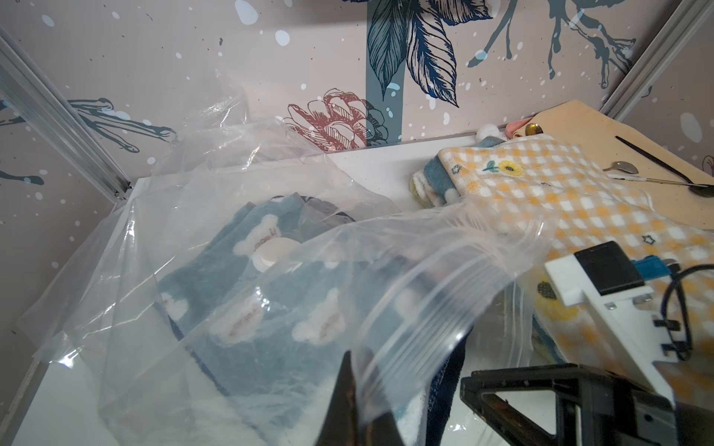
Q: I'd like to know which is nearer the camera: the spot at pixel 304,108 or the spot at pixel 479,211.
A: spot at pixel 479,211
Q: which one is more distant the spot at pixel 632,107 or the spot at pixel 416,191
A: spot at pixel 632,107
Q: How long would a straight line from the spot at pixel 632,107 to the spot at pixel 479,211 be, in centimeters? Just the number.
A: 67.7
